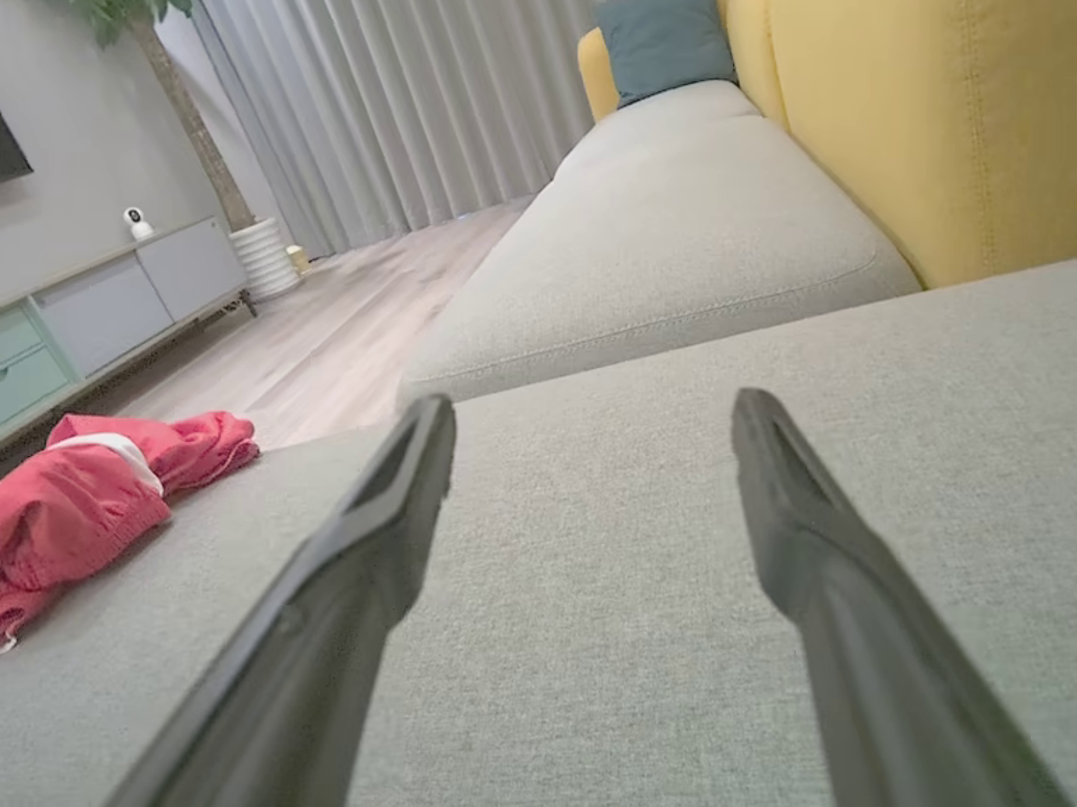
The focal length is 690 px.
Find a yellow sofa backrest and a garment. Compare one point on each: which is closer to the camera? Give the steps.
Yellow sofa backrest: at (1059, 39), depth ≈ 47.5 cm
Garment: at (58, 518), depth ≈ 41.7 cm
Depths: 41.7 < 47.5
Closer: garment
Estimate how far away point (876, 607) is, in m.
0.070
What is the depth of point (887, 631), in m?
0.068
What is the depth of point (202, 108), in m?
3.609
